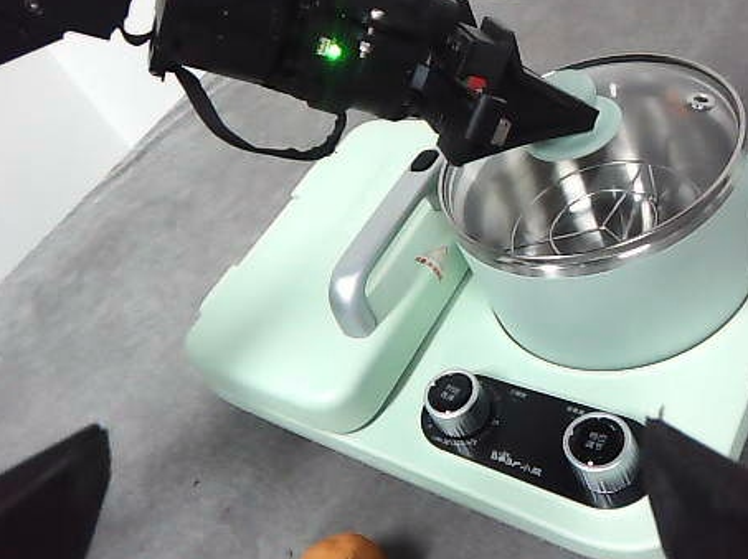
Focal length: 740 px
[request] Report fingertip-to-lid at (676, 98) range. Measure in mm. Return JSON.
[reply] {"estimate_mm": 334}
